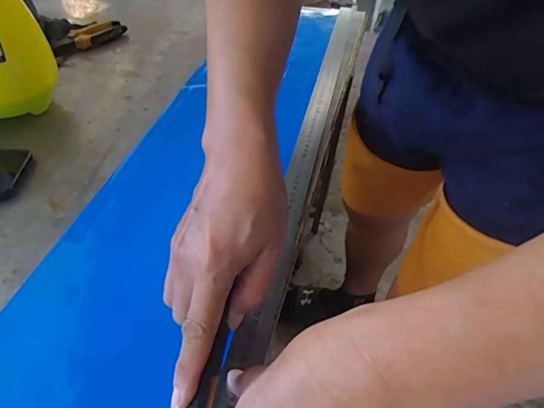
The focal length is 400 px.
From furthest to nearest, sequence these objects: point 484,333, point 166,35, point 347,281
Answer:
point 347,281 > point 166,35 > point 484,333

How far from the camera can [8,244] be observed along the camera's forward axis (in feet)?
1.22

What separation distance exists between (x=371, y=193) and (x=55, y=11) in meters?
0.89

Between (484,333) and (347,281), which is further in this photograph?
(347,281)

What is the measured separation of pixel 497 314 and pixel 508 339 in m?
0.01

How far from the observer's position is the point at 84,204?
411mm

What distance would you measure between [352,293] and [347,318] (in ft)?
2.99

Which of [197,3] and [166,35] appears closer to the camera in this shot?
[166,35]

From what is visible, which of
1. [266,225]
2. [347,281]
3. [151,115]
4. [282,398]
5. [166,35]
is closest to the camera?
[282,398]

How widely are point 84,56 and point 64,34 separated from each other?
80mm

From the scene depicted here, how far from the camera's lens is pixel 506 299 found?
0.622 feet

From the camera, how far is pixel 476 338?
0.19 meters

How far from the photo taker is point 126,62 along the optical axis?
651mm

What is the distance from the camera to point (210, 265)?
25.6 cm

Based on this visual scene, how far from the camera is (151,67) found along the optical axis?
0.64 meters

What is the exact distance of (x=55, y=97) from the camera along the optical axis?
1.794ft

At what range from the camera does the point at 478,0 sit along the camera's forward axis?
0.32 m

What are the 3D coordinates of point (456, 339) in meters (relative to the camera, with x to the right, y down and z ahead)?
(0.077, 0.058, 0.190)

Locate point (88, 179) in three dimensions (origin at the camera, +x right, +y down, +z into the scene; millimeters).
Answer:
(-214, -28, 442)

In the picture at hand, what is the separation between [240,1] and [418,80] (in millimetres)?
248

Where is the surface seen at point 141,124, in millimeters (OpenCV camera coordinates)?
(-179, -109, 523)

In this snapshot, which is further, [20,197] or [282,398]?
[20,197]

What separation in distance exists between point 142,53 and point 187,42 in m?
0.09
